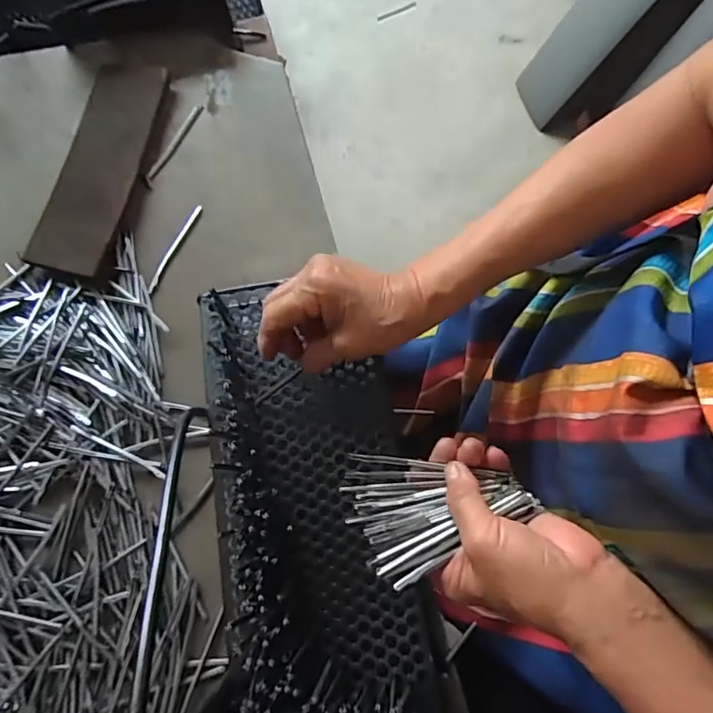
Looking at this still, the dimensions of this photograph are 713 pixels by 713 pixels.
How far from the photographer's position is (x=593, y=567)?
0.29 meters

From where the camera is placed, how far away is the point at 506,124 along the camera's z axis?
119.3 centimetres

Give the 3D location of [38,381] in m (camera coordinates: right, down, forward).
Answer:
(-0.301, 0.023, 0.492)

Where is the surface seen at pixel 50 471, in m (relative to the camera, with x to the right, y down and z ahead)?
(-0.284, 0.106, 0.483)

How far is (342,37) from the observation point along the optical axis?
4.154 feet

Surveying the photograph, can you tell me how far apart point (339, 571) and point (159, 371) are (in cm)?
26.0

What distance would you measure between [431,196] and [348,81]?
1.132 feet

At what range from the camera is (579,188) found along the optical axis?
1.097 ft

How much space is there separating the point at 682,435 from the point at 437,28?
4.386 ft

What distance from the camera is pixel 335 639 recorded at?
1.223 ft

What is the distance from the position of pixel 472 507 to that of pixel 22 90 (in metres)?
0.65

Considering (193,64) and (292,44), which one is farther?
(292,44)

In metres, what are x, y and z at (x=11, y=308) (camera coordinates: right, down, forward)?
(-0.343, -0.048, 0.516)

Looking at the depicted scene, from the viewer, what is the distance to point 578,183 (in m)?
0.33

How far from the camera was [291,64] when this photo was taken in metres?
1.21

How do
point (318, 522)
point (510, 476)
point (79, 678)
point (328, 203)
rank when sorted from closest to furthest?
1. point (510, 476)
2. point (318, 522)
3. point (79, 678)
4. point (328, 203)

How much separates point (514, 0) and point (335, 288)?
1.31m

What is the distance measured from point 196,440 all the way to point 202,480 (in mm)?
38

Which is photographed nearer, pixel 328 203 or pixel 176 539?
pixel 176 539

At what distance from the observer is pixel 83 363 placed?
0.50m

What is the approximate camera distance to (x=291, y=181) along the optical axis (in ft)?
1.79

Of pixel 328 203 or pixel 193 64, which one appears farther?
pixel 328 203

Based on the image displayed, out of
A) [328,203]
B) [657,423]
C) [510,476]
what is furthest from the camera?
[328,203]
